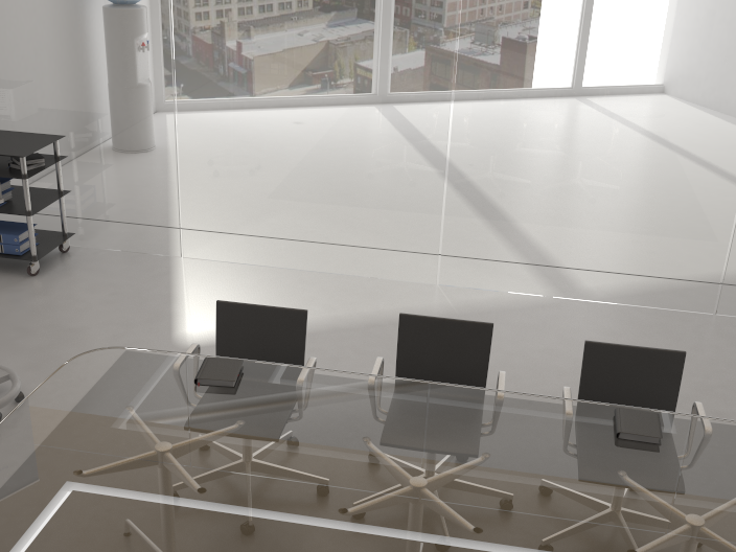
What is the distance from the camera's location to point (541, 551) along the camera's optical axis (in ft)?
9.14

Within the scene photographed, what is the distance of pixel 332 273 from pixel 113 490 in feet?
12.3

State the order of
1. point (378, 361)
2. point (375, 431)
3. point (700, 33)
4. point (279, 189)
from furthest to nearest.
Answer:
point (279, 189)
point (700, 33)
point (378, 361)
point (375, 431)

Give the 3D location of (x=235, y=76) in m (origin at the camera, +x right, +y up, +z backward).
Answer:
(-0.88, 1.32, -6.21)

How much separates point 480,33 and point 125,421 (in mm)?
3573

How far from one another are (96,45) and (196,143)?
91cm

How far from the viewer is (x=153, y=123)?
6.43 metres

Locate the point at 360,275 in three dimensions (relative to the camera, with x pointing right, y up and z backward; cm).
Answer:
(-6, 0, -659)

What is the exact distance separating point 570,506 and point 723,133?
11.8 ft

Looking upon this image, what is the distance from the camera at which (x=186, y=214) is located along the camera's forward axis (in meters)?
6.65

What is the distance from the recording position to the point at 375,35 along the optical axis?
5948 millimetres

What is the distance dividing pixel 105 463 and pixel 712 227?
4.38 m

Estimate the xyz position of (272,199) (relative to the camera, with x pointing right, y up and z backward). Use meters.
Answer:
(-0.67, 0.53, -6.49)

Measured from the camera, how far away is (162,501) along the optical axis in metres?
2.93

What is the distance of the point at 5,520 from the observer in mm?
2814

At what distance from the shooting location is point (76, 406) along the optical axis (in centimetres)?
345

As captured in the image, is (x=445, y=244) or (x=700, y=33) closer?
(x=700, y=33)

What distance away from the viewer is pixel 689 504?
304 centimetres

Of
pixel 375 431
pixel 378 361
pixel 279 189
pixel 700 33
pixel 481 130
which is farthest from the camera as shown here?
pixel 279 189

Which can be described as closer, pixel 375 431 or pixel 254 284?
pixel 375 431

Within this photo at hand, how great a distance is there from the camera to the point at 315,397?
11.7 ft

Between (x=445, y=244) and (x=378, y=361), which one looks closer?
(x=378, y=361)

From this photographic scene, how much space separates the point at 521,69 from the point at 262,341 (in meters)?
2.72
